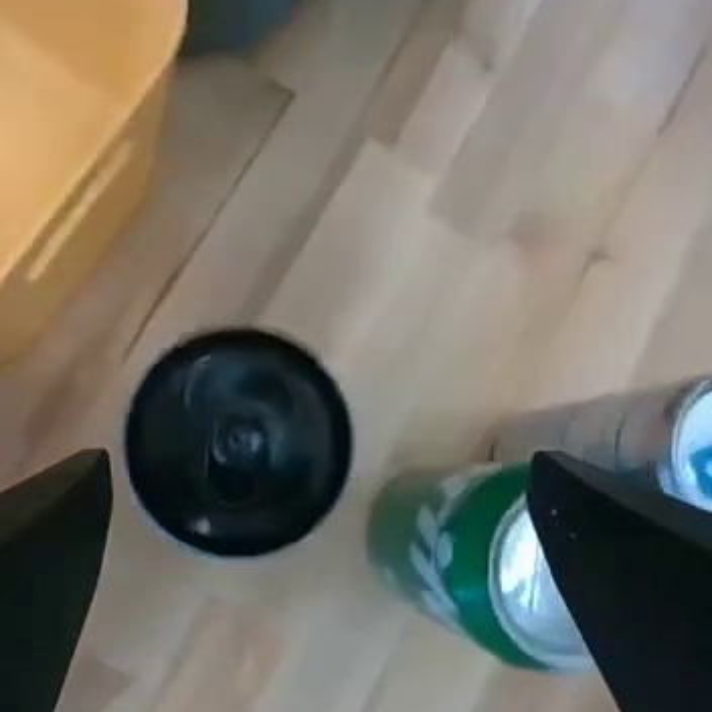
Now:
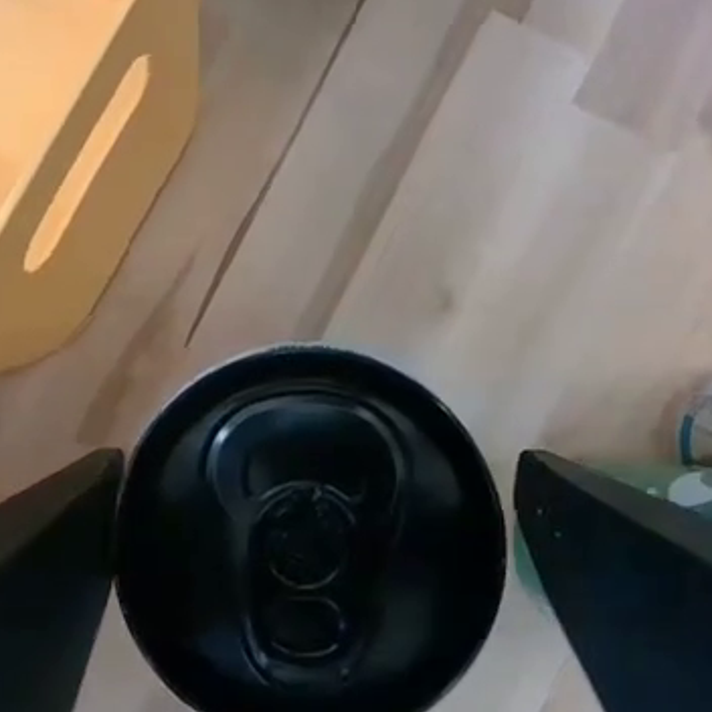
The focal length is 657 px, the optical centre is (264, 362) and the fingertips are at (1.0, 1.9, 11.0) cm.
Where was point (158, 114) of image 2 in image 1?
[124, 186]
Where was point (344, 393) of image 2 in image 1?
[268, 360]
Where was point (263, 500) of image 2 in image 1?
[220, 412]
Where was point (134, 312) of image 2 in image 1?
[78, 337]
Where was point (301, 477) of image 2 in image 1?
[244, 398]
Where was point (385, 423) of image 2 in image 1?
[290, 379]
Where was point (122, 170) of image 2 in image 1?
[96, 219]
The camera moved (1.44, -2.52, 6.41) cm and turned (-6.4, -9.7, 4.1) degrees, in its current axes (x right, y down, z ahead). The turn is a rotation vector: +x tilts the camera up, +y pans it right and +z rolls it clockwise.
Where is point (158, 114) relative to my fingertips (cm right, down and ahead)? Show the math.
In image 1: (124, 186)
Lens distortion: small
Without the rotation = (124, 186) rotated by (6.4, 9.7, -4.1) degrees = (219, 116)
Disparity in x = 219 - 158 = 61 px
Pixels from centre = 219 - 264 = -45 px
Depth = (focal length * move right - pixels from centre * move ahead) / disparity = (657 * 1.44 - (-45) * 6.41) / 61 = (946.08 - (-288.45)) / 61 = 1234.53 / 61 = 20.2 cm
Right of the camera = (x - centre x) * depth / focal length = (158 - 264) * 20.2 / 657 = -3.3 cm
Down from the camera = (y - centre y) * depth / focal length = (114 - 362) * 20.2 / 657 = -7.6 cm
Offset = (right, down, depth) - fingertips = (-3.3, -7.6, 20.2) - (1.0, 1.9, 11.0) = (-4.3, -9.5, 9.2) cm
Between the fingers? no
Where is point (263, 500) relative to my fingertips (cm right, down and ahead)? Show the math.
In image 1: (220, 412)
Lens distortion: small
Without the rotation = (220, 412) rotated by (6.4, 9.7, -4.1) degrees = (333, 337)
Disparity in y = 337 - 500 = -163 px
Pixels from centre = 337 - 362 = -25 px
Depth = (focal length * move down - pixels from centre * move ahead) / disparity = (657 * (-2.52) - (-25) * 6.41) / (-163) = (-1655.64 - (-160.25)) / (-163) = -1495.39 / (-163) = 9.2 cm
Right of the camera = (x - centre x) * depth / focal length = (263 - 264) * 9.2 / 657 = 0.0 cm
Down from the camera = (y - centre y) * depth / focal length = (500 - 362) * 9.2 / 657 = 1.9 cm
Offset = (right, down, depth) - fingertips = (0.0, 1.9, 9.2) - (1.0, 1.9, 11.0) = (-1.0, 0.0, -1.8) cm
Between the fingers? yes
